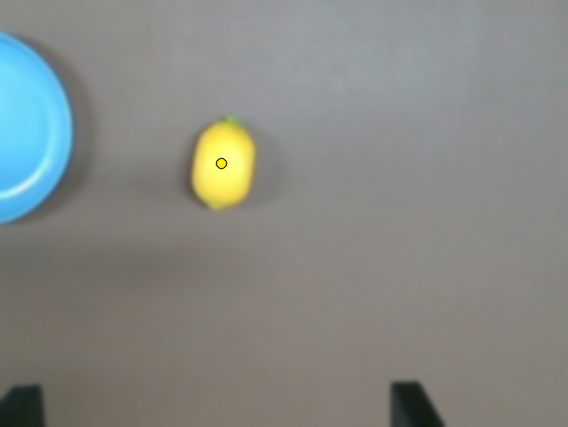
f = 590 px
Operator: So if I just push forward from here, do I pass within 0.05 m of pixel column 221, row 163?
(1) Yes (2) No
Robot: (1) Yes
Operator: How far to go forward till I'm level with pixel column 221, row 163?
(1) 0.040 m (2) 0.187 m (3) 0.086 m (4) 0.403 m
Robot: (4) 0.403 m
